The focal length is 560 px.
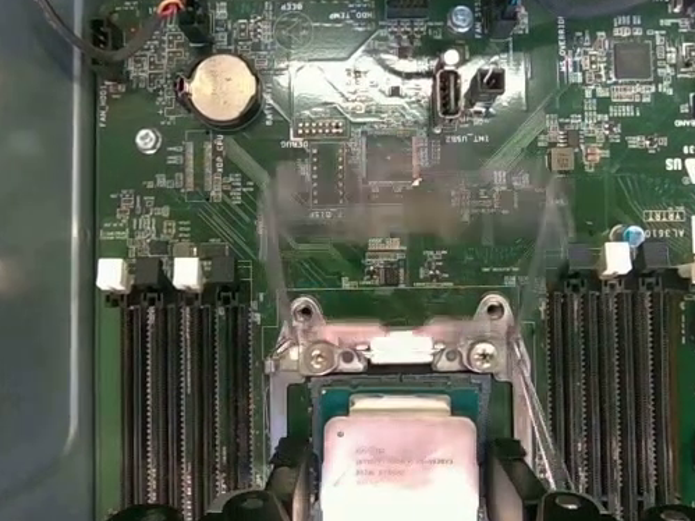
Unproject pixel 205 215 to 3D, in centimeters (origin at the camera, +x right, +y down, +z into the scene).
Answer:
(-4.2, -1.4, 16.5)

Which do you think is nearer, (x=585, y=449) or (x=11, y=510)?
(x=11, y=510)

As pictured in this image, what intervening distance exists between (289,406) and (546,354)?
0.076 meters

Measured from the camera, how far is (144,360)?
16.3cm

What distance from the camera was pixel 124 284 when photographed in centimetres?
15.0

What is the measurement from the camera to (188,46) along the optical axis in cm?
16.6

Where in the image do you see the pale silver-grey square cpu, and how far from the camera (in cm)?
(403,472), 15.2 cm

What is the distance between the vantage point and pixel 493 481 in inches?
5.42

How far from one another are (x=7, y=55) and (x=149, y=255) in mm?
63

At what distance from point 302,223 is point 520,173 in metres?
0.066

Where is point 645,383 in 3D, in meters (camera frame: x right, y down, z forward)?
(0.085, 0.035, 0.156)

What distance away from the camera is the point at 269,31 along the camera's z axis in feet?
0.543

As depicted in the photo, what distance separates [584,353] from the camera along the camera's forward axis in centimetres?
15.8

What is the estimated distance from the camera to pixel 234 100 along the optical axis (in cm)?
15.9

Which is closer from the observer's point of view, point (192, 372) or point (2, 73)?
point (2, 73)

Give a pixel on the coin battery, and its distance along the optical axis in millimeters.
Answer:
(224, 88), 160 millimeters

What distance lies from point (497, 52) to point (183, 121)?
0.319 feet

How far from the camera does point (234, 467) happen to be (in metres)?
0.163
